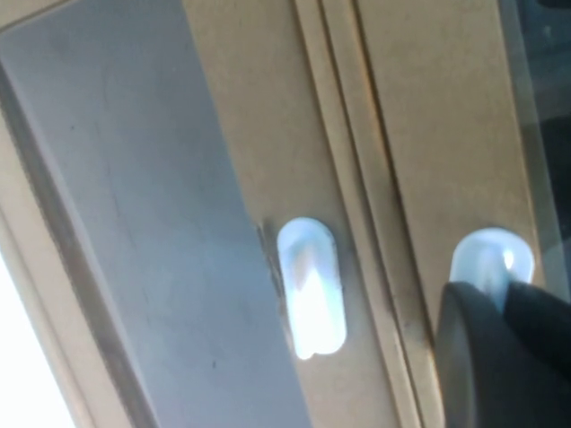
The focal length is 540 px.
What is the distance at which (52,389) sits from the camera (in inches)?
8.43

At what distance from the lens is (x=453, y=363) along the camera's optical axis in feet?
0.357

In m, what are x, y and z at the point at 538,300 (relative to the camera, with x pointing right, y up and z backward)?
(0.048, -0.016, -0.104)

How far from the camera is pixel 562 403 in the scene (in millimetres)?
70

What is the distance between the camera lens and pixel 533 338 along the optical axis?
0.093m

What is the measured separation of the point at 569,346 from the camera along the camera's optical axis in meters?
0.088

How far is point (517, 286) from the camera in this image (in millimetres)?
112

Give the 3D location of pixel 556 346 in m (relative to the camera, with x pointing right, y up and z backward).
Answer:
(0.044, -0.022, -0.090)

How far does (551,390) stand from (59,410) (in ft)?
0.646

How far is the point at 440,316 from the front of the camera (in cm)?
12.4

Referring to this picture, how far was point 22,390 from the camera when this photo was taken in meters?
0.206

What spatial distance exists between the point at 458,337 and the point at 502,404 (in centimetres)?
3.5

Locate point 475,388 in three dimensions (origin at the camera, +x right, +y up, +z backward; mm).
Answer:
(27, -25, -78)

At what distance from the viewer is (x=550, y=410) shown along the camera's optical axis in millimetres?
68
